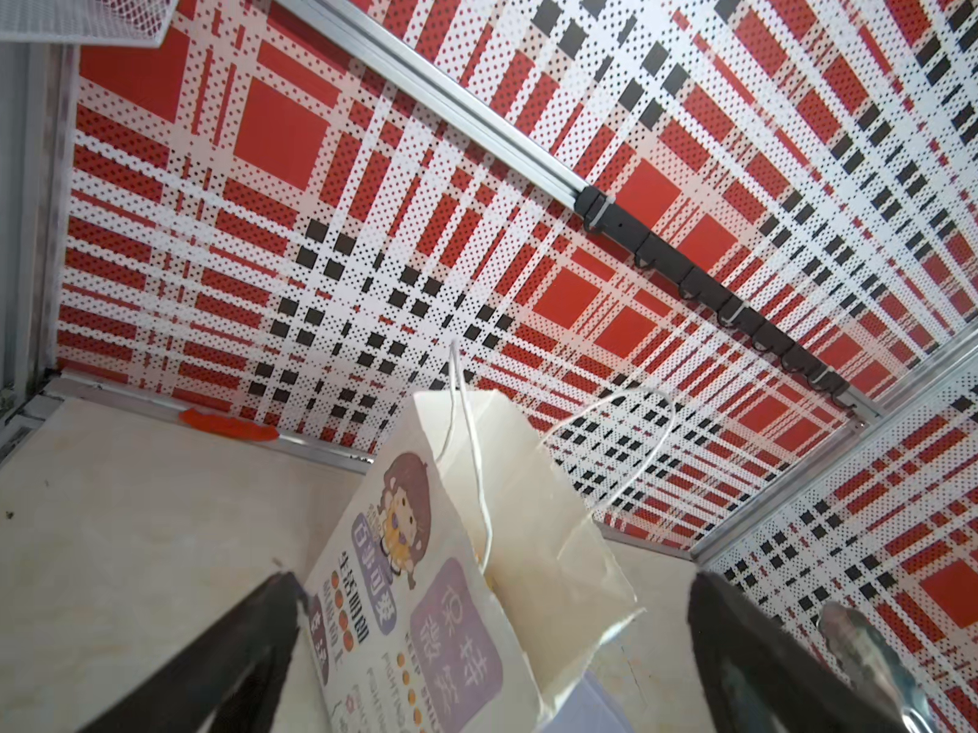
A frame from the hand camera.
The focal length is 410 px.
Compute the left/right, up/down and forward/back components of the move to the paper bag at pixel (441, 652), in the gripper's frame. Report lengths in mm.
Left 31 millimetres, down 183 millimetres and forward 95 millimetres

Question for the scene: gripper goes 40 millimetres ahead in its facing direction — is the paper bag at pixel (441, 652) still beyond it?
Yes

